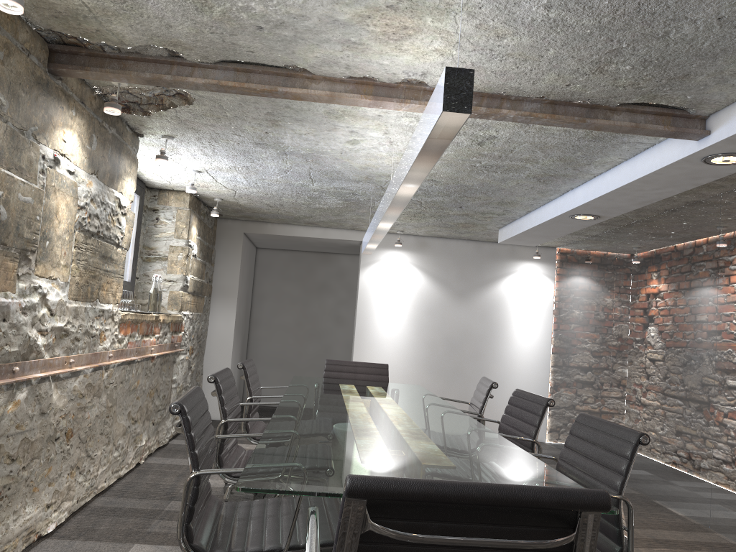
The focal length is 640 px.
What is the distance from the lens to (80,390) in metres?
3.27

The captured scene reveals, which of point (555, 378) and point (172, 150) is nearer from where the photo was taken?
point (172, 150)

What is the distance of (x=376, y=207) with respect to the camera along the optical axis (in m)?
5.59

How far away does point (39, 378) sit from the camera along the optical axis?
109 inches

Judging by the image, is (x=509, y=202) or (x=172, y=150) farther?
(x=509, y=202)

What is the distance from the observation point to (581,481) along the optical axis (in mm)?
2176

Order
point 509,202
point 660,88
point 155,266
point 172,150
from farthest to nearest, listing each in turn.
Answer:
point 155,266 → point 509,202 → point 172,150 → point 660,88

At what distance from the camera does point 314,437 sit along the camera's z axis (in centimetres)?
216

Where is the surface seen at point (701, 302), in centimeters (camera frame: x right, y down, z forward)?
(226, 18, 432)

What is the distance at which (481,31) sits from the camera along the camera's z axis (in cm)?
222

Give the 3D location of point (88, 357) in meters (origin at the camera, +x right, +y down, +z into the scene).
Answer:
(-1.43, 0.42, 3.27)

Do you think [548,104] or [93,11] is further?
[548,104]

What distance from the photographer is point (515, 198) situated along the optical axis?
4818mm

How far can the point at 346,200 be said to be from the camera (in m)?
5.42

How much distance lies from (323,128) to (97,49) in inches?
47.4

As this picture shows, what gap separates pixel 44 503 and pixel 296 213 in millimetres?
3826

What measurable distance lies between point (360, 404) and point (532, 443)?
0.85 metres

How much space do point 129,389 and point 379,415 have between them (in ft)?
6.69

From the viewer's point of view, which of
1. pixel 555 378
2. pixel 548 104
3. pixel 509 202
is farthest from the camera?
pixel 555 378

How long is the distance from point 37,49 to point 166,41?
52cm

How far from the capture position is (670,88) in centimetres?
257

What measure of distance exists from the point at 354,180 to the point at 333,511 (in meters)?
2.89

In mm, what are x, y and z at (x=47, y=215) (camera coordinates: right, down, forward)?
(-1373, -260, 2727)
